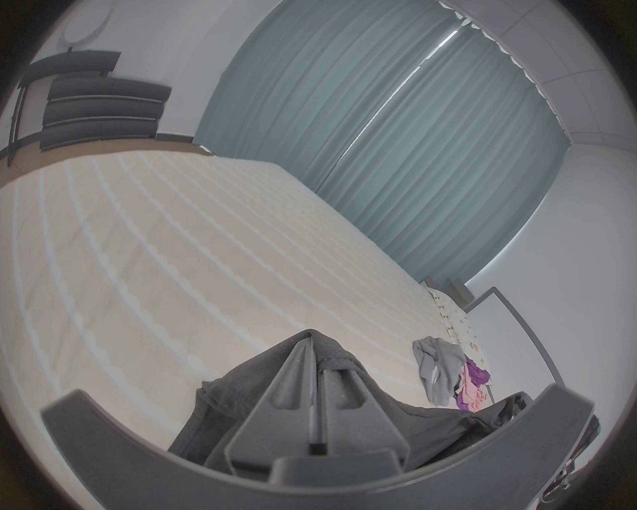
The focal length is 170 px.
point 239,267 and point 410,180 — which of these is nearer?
point 239,267

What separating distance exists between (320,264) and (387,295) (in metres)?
0.332

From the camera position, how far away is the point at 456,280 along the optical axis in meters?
1.446

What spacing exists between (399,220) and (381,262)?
0.636 m

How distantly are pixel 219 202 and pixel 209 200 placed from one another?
0.028m

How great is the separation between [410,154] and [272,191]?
114.1cm

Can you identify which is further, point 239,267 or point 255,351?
point 239,267

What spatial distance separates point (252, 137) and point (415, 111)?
1.432 m

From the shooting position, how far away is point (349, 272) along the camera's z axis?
0.582 metres

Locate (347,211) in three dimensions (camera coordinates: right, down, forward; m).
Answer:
(0.252, -0.376, 1.446)

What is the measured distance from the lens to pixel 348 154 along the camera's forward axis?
1.257 metres

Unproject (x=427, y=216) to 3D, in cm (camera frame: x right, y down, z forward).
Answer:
(92.3, -32.4, 128.6)

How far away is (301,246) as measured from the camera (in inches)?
20.18

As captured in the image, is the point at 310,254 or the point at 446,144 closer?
the point at 310,254

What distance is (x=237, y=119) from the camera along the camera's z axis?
1.322 meters

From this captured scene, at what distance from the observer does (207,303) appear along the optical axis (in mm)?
223

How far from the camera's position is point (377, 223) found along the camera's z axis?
4.657ft

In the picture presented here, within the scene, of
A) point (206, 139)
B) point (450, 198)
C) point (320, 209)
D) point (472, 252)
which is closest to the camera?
point (320, 209)

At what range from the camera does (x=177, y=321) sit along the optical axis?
177 mm

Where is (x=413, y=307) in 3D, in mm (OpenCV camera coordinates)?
(459, 251, 747)

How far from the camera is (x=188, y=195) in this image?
0.351 metres

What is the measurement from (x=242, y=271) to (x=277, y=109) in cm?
162.3

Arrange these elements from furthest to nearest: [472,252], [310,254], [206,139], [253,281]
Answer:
[206,139], [472,252], [310,254], [253,281]
